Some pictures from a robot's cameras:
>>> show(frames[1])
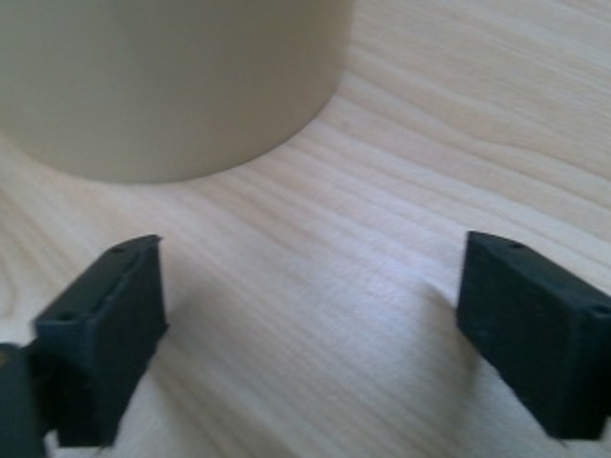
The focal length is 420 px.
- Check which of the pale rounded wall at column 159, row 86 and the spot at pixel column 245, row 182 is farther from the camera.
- the spot at pixel column 245, row 182
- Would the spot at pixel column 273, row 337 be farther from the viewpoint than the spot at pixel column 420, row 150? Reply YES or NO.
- NO
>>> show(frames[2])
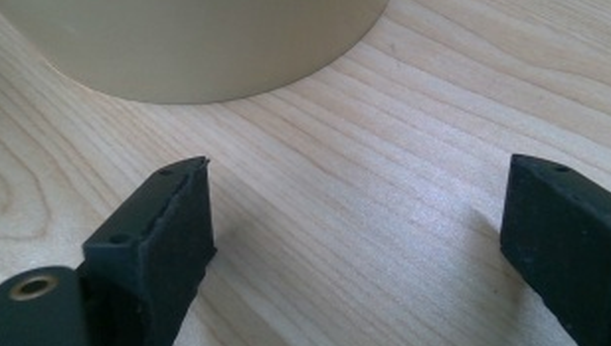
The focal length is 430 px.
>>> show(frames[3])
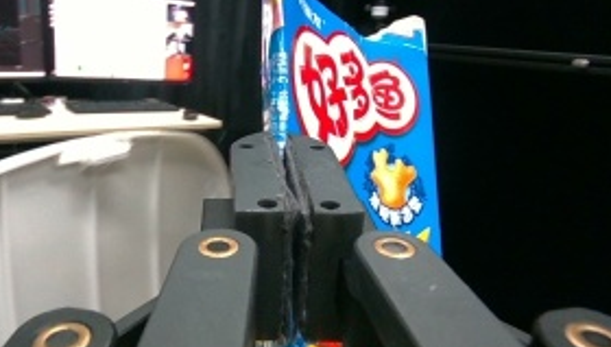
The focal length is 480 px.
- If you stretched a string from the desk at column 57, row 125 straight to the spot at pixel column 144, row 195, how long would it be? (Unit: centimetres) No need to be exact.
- 147 cm
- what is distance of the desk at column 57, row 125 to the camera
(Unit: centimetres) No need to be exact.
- 144 cm
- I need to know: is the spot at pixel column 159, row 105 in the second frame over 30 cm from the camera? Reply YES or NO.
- NO
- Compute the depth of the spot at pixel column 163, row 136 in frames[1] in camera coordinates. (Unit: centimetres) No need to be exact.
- 10 cm
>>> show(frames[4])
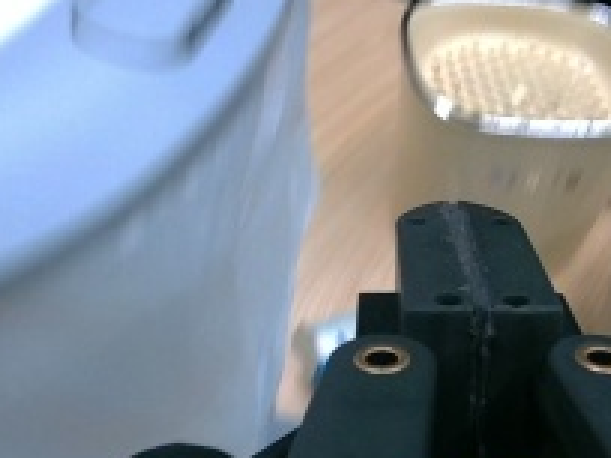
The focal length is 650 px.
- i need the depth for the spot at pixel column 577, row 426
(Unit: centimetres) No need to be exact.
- 6 cm
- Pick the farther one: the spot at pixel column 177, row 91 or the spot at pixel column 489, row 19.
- the spot at pixel column 489, row 19
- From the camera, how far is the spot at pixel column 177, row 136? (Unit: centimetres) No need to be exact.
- 11 cm
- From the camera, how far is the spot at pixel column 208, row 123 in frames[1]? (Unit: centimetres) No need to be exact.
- 10 cm
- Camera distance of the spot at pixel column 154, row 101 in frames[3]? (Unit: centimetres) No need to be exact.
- 208 cm
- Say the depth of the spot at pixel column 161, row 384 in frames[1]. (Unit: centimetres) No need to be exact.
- 9 cm
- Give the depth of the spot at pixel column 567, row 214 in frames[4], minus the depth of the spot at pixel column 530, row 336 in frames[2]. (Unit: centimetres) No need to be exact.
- 26 cm
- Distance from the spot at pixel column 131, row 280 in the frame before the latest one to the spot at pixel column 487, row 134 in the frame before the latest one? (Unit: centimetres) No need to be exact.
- 123 cm
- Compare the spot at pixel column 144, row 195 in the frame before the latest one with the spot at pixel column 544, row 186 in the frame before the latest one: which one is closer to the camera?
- the spot at pixel column 144, row 195 in the frame before the latest one
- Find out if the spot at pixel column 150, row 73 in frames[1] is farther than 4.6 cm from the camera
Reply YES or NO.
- YES
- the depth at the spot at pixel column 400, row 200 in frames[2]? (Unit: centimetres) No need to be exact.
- 11 cm
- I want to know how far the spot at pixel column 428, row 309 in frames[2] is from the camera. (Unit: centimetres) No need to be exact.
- 10 cm
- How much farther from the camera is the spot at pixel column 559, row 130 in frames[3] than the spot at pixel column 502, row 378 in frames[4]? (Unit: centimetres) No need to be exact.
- 107 cm
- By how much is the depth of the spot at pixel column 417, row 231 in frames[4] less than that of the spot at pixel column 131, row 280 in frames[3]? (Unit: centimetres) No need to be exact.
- 6 cm
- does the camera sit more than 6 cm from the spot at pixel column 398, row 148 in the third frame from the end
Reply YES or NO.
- YES
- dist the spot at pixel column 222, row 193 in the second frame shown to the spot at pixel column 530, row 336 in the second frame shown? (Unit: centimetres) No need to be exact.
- 8 cm
